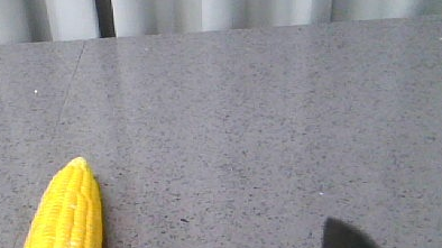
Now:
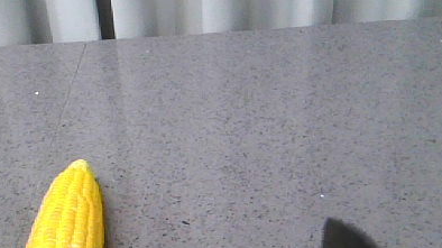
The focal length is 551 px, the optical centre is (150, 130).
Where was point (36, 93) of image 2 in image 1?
[35, 91]
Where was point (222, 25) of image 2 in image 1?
[221, 23]
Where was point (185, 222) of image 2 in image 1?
[184, 220]
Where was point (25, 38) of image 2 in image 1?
[24, 37]
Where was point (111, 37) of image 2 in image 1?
[111, 35]
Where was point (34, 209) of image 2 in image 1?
[32, 207]
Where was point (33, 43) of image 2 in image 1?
[32, 41]
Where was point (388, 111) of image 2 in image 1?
[387, 109]
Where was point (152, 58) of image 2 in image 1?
[151, 57]
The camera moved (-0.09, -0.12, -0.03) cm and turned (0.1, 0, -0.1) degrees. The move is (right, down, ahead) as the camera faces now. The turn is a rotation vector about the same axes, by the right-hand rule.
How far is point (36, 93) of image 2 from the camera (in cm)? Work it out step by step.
In image 1: (35, 91)
Lens distortion: small
With the camera's turn undone = (35, 91) rotated by (-0.1, 0, 0.1) degrees = (35, 92)
Parallax in x = 35 - 36 = -1 px, too small to triangulate
Depth by eye ≈ 60.5 cm
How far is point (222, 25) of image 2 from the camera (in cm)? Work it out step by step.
In image 1: (221, 23)
Lens distortion: small
With the camera's turn undone = (221, 23) rotated by (-0.1, 0, 0.1) degrees = (221, 24)
Parallax in x = 221 - 222 = -1 px, too small to triangulate
Depth by eye ≈ 70.9 cm
